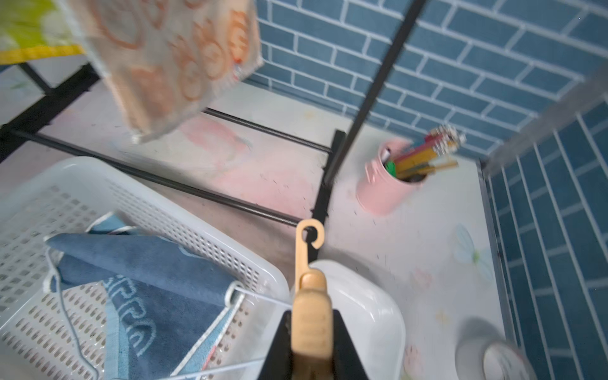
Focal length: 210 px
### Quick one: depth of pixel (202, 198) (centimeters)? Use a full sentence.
In this image, the depth of pixel (202, 198) is roughly 40.1 cm.

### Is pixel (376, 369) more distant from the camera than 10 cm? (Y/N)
Y

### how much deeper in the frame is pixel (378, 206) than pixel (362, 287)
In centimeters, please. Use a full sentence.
The camera's distance to pixel (378, 206) is greater than its distance to pixel (362, 287) by 8.2 cm.

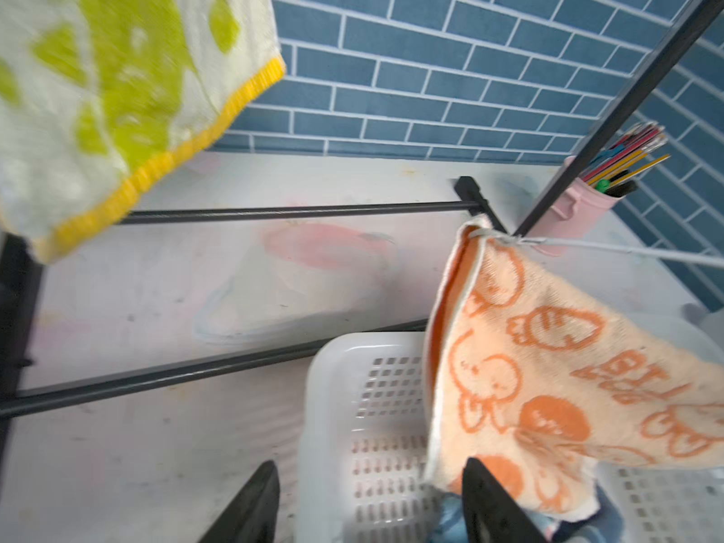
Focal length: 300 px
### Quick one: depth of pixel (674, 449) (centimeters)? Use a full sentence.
In this image, the depth of pixel (674, 449) is roughly 19.0 cm.

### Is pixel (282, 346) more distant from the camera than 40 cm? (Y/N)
N

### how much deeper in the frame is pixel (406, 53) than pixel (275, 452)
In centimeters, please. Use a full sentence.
The camera's distance to pixel (406, 53) is greater than its distance to pixel (275, 452) by 22.8 cm.

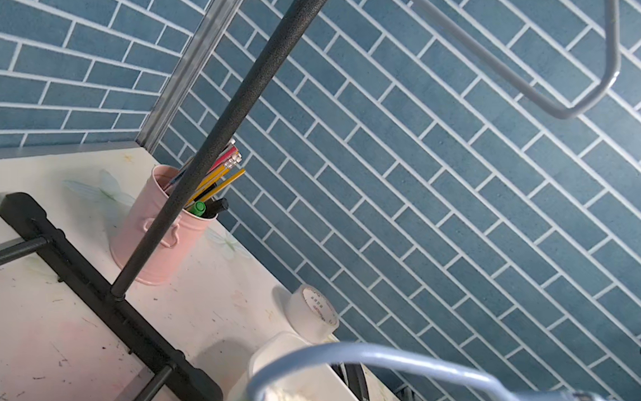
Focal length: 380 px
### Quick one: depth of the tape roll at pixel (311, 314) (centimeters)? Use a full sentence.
In this image, the depth of the tape roll at pixel (311, 314) is roughly 62.0 cm.

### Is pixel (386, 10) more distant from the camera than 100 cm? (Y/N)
N

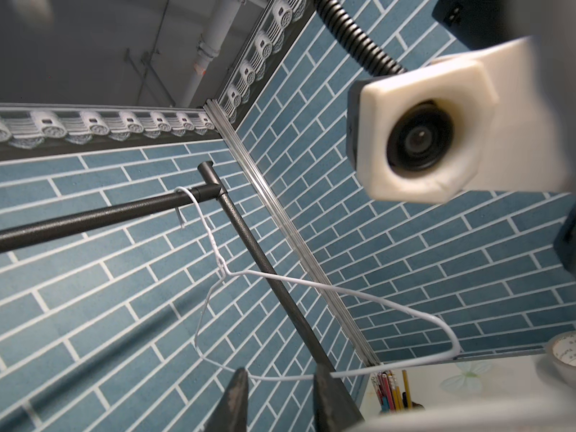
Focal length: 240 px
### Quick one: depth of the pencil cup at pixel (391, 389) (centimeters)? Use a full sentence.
In this image, the depth of the pencil cup at pixel (391, 389) is roughly 38.6 cm.

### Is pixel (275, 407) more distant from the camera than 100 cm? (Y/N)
N

